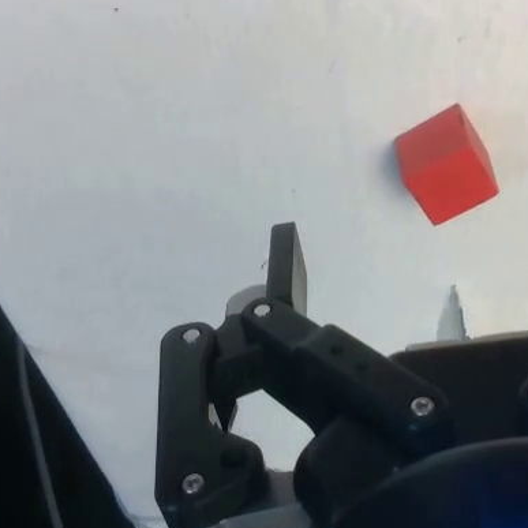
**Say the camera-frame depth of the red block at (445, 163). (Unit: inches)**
20.9

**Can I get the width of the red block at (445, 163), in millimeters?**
54

